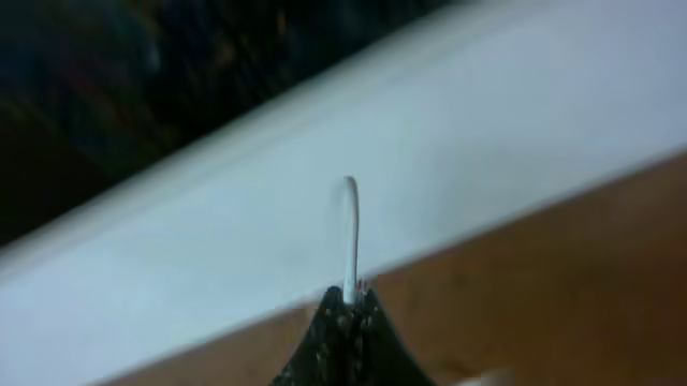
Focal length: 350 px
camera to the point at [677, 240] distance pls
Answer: 0.491m.
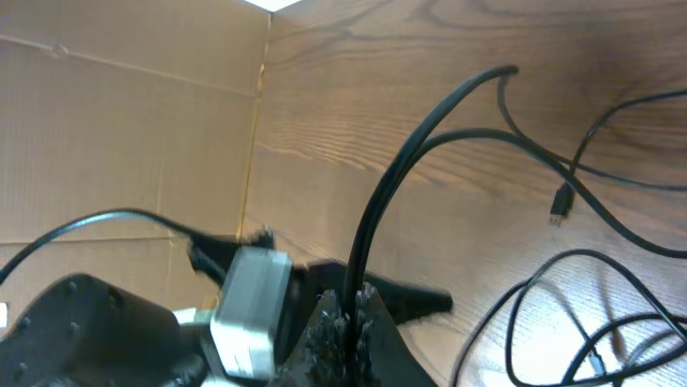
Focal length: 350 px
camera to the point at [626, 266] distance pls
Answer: 0.323m.
